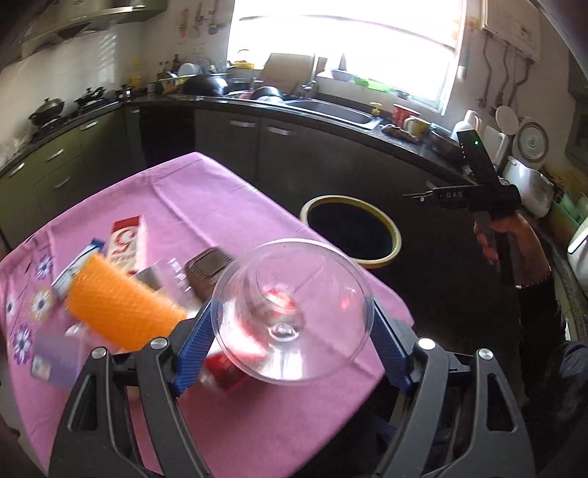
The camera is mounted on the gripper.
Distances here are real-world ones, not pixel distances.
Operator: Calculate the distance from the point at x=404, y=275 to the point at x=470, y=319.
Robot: 18.5 in.
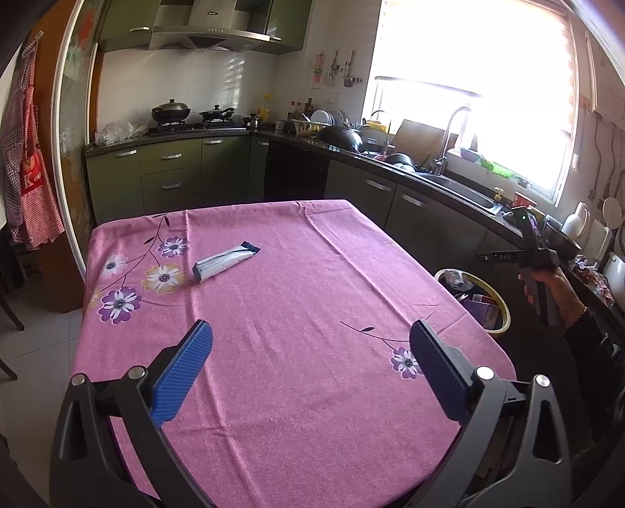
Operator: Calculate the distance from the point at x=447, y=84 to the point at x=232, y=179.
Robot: 66.7 in.
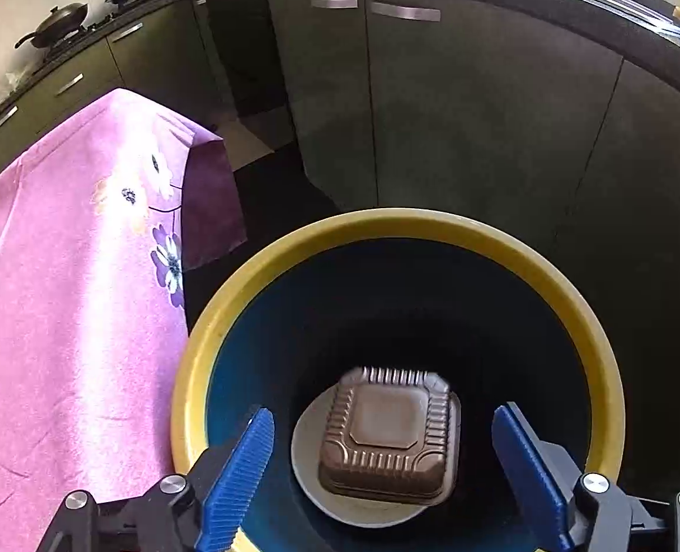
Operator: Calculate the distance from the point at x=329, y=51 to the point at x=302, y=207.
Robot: 22.3 in.
